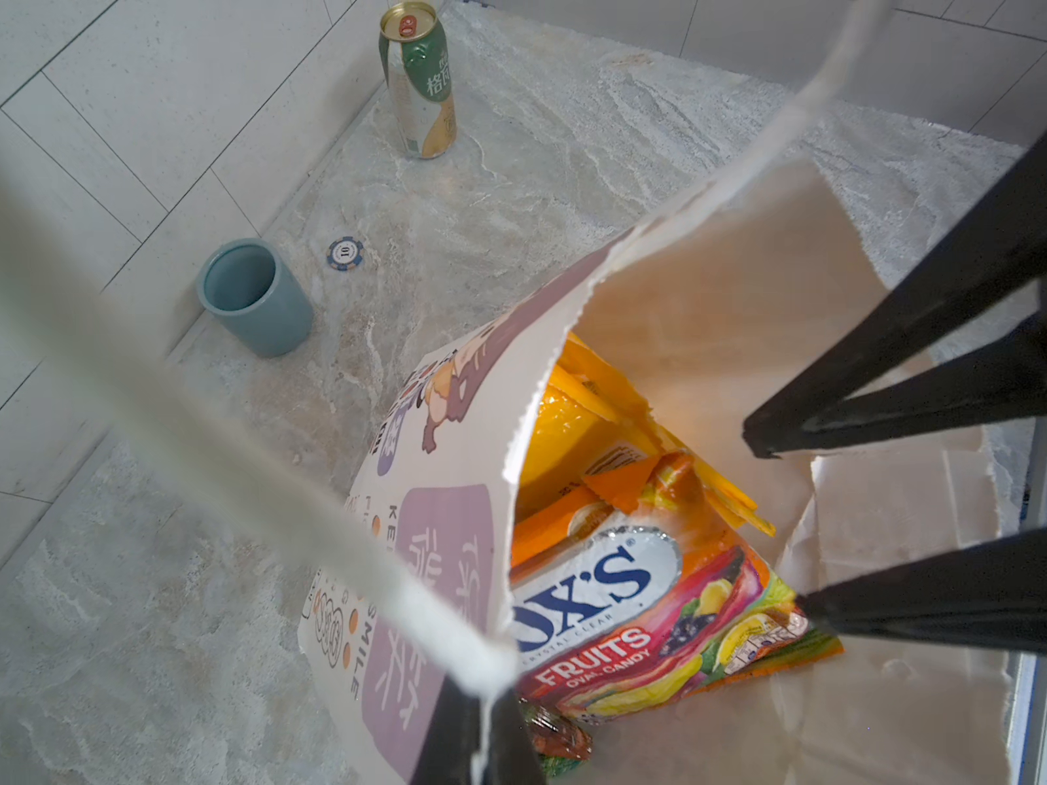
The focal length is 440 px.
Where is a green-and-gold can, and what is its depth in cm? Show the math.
Position in the image: (410, 36)
Endpoints: (388, 84), (449, 74)
Apparent span = sqrt((449 - 388)^2 + (84 - 74)^2) = 62 px
Physical span ≈ 6.4 cm
Depth = focal length * physical span / apparent span = 440 * 6.4 / 62 = 45.4 cm
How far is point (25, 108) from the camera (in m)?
0.322
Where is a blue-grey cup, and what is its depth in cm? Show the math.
Position in the image: (262, 325)
Endpoints: (228, 329), (286, 267)
Apparent span = sqrt((286 - 228)^2 + (329 - 267)^2) = 85 px
Physical span ≈ 7.2 cm
Depth = focal length * physical span / apparent span = 440 * 7.2 / 85 = 37.3 cm
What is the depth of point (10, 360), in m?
0.370
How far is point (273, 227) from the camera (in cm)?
50.1
